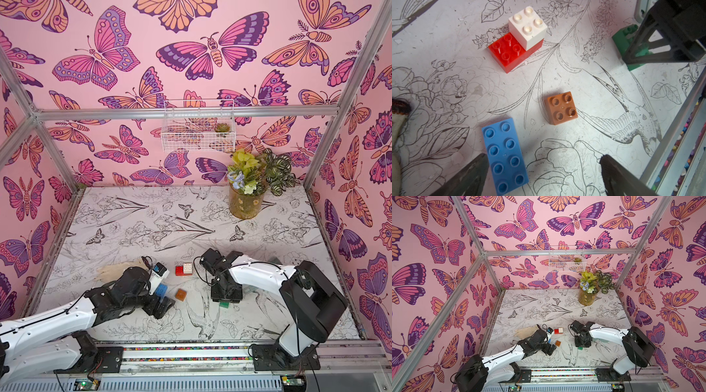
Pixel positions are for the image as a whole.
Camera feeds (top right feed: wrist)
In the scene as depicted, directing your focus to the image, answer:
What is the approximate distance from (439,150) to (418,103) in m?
0.06

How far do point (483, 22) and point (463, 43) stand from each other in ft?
0.13

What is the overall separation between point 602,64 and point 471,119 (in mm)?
201

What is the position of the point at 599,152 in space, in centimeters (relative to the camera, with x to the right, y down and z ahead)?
(6.9, 7.1, 16.5)

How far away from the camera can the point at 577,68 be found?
18.0 cm

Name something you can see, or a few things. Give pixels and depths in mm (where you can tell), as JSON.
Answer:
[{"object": "red brick", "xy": [508, 54], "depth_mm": 134}, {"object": "metal rail", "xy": [690, 140]}, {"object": "long blue brick", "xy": [505, 158], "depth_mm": 119}, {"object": "white brick", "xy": [528, 27], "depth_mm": 126}, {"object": "brown brick", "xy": [562, 108], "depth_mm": 143}]

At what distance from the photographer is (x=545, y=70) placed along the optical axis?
167mm

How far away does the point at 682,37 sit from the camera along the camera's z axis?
119mm

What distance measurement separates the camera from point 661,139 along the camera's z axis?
7.60 inches

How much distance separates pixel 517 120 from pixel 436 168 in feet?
0.30

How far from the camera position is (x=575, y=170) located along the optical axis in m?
0.15

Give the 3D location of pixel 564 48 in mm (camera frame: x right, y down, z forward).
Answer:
(24, -72, 181)

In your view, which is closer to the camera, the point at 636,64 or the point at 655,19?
the point at 655,19

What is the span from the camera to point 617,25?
21.5 cm

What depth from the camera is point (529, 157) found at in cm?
14.3

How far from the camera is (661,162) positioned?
0.606ft

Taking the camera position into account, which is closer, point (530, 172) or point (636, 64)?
point (530, 172)

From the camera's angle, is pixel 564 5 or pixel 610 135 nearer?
pixel 610 135
